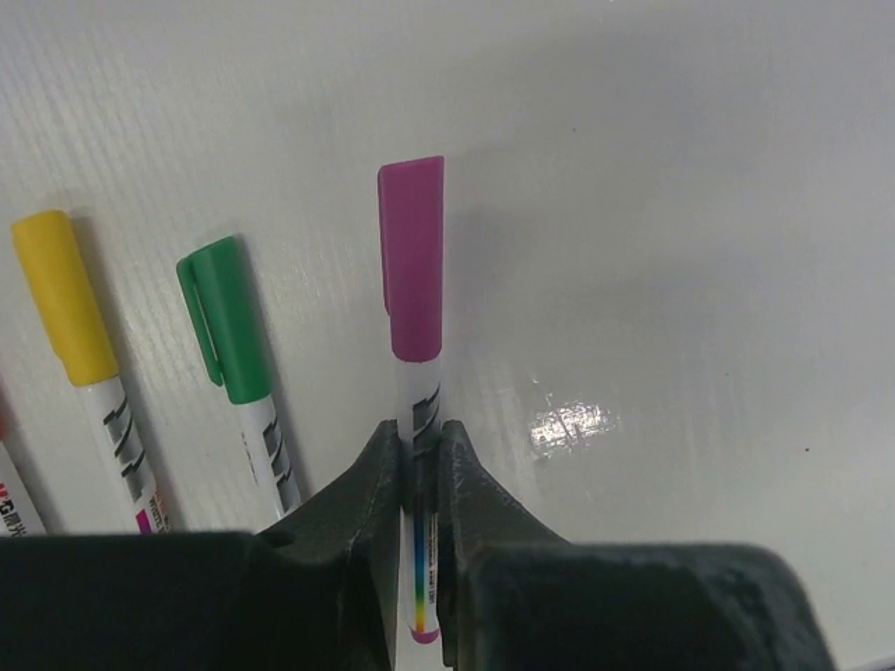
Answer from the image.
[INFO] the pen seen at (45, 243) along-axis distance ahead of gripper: 2 centimetres
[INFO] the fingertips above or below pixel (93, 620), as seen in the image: above
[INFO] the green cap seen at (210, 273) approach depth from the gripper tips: 2 centimetres
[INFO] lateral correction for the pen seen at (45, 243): 9 centimetres to the left
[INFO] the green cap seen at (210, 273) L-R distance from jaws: 5 centimetres to the left
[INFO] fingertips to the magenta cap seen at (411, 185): 7 centimetres
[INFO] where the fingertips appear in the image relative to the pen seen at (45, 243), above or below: below
